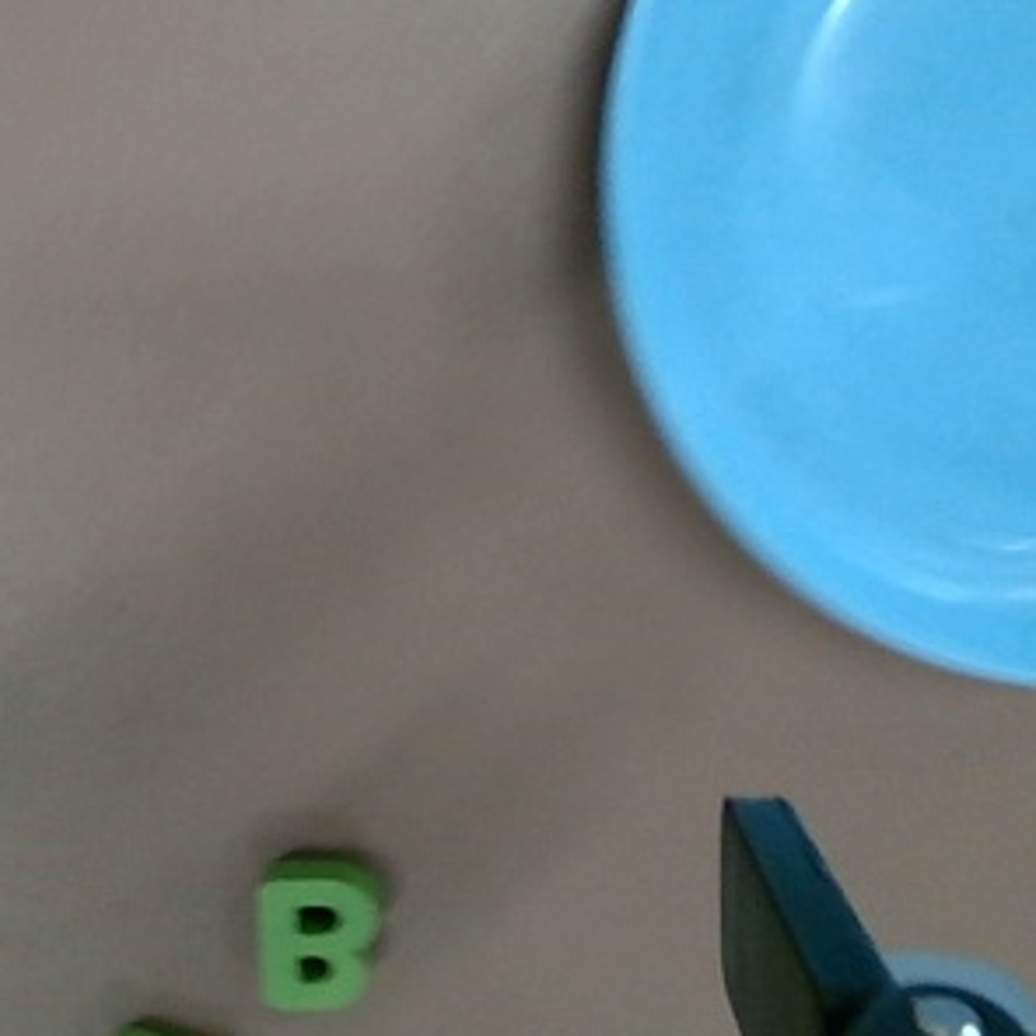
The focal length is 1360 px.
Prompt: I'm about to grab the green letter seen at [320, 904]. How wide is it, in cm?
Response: 2.5 cm

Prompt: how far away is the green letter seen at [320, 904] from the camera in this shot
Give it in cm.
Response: 28.6 cm

